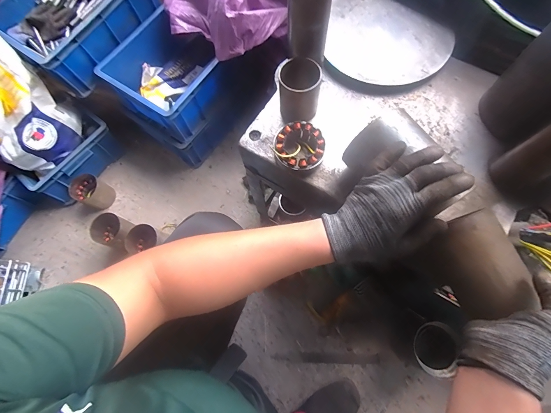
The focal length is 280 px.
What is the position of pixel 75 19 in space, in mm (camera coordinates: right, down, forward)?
(-566, -531, 797)

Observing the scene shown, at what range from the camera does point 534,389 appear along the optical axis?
26.3 cm

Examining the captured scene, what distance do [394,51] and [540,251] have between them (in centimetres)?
45.1

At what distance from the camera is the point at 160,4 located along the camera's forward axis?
880 mm

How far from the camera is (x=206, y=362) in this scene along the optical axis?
0.47m

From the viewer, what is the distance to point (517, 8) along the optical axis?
492 millimetres

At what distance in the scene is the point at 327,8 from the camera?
407 mm

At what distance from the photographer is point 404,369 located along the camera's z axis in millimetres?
760

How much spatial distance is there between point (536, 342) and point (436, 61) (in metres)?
0.48

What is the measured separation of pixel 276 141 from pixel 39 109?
2.373ft

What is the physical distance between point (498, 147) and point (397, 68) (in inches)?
8.81

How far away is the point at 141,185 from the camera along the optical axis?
995 millimetres

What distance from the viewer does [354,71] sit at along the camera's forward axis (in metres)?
0.52

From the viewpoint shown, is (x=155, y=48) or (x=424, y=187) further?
(x=155, y=48)

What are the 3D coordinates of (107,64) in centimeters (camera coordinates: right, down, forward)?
(-47.5, -40.0, 79.5)

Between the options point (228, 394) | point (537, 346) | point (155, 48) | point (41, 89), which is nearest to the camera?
point (537, 346)

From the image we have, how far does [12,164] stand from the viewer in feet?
2.60

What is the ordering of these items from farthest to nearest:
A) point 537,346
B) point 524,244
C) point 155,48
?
point 155,48, point 524,244, point 537,346

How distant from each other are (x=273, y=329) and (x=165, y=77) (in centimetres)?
85.1

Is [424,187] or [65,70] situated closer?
[424,187]

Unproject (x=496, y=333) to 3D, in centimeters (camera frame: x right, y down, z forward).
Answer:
(23.7, 13.6, 30.1)

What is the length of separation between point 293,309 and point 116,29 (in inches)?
36.92

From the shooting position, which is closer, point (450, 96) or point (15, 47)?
point (450, 96)
